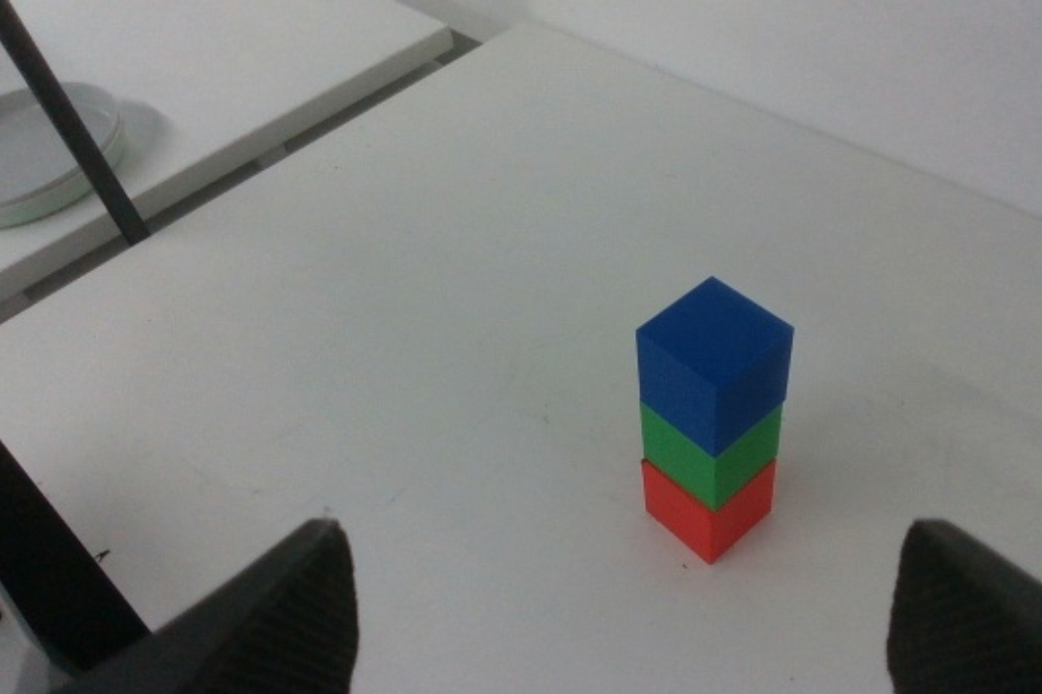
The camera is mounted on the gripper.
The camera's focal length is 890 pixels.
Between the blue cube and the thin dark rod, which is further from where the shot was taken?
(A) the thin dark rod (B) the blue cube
A
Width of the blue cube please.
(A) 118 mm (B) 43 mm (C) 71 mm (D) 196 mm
C
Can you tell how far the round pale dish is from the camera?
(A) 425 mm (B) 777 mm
B
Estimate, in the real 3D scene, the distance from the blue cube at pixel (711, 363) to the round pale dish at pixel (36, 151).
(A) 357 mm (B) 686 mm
B
